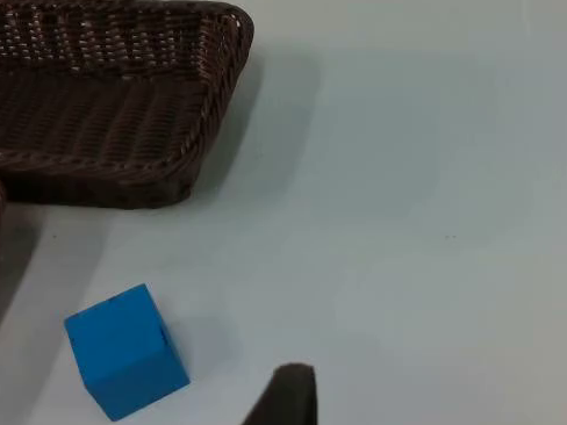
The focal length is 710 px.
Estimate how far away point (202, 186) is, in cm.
53.4
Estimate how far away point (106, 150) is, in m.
0.55
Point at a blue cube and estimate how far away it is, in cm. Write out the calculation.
Location: (127, 355)
Edge pixels: (101, 303), (148, 404)
Size in pixels = sqrt((148 - 101)^2 + (404 - 303)^2) = 111 px
Actual size ≈ 6.6 cm
Distance = focal length * actual size / size in pixels = 710 * 6.6 / 111 = 42.2 cm
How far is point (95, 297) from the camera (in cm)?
47.7
